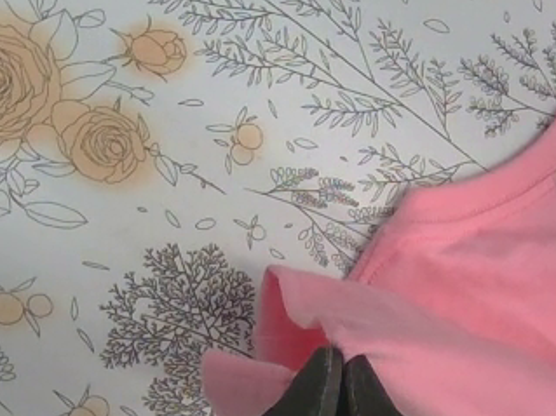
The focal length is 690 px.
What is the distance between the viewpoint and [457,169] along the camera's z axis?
0.284 m

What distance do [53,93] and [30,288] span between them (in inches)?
2.70

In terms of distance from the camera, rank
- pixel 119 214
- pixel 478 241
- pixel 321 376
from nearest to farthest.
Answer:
pixel 321 376 < pixel 119 214 < pixel 478 241

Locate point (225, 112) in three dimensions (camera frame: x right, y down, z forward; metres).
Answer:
(-0.019, -0.035, 0.265)

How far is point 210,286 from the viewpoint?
258 mm

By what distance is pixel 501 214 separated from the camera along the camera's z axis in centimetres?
28.2

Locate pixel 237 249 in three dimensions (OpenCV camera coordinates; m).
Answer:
(-0.015, 0.016, 0.262)

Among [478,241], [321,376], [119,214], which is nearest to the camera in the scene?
[321,376]

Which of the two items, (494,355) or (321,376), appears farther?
(494,355)

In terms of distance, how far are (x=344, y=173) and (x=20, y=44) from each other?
0.407 feet

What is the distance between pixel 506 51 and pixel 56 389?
0.225 m

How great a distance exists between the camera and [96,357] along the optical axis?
0.812ft

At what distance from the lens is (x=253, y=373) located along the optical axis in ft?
0.790

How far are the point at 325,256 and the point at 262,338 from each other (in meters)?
0.041

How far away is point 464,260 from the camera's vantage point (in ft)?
0.892

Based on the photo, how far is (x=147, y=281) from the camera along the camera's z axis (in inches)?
9.98

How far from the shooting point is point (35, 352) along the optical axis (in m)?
0.243

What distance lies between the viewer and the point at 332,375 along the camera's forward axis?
12.2 centimetres

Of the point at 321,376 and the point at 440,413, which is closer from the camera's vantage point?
the point at 321,376

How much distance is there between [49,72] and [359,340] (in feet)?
0.472

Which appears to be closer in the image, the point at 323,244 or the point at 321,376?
the point at 321,376

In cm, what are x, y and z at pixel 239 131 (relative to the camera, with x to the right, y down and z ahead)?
(-1.4, -2.8, 26.5)

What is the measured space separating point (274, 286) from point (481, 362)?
0.090 m
